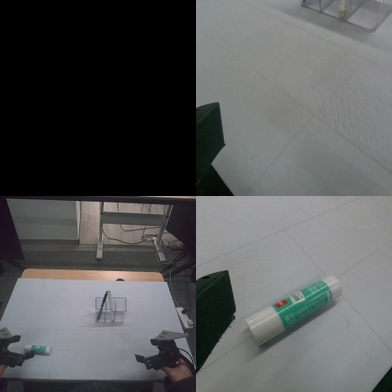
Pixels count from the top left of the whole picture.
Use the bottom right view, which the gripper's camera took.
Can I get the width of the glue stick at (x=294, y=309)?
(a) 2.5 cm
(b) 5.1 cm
a
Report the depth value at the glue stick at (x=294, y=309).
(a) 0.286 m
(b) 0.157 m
b
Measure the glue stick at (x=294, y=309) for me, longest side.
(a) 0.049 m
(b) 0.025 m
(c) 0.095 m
c
